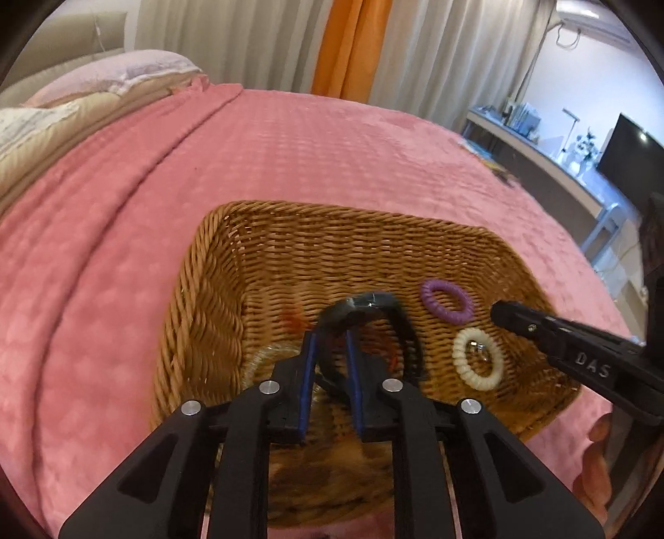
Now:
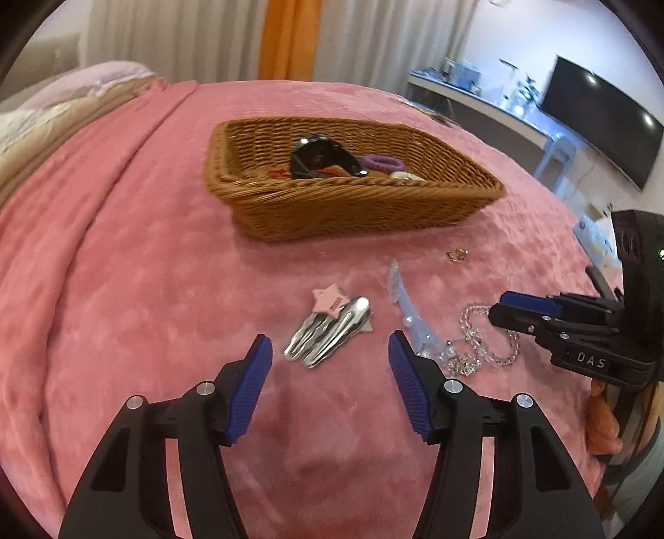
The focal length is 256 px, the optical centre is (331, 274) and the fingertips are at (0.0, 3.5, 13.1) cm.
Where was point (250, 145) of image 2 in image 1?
[259, 246]
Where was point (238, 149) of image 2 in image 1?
[238, 254]
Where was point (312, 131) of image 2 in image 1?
[356, 236]
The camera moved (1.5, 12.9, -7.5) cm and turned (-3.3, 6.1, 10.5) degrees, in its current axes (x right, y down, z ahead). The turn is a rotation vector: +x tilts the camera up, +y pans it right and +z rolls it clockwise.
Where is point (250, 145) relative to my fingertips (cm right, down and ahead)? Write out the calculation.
Same point in image 1: (259, 246)
Lens distortion: too large to triangulate
Depth by eye ≈ 25.4 cm
Right of the camera ≈ -9.2 cm
Down from the camera ≈ -14.7 cm
From the fingertips = (right, down, depth) − fingertips = (-9.2, -14.7, 25.4) − (0.0, 3.5, 13.1) = (-9.2, -18.2, 12.3) cm
Between the fingers? no
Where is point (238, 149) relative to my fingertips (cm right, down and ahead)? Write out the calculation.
Same point in image 1: (238, 254)
Lens distortion: too large to triangulate
Depth by eye ≈ 24.7 cm
Right of the camera ≈ -10.4 cm
Down from the camera ≈ -13.9 cm
From the fingertips = (right, down, depth) − fingertips = (-10.4, -13.9, 24.7) − (0.0, 3.5, 13.1) = (-10.4, -17.4, 11.6) cm
Between the fingers? no
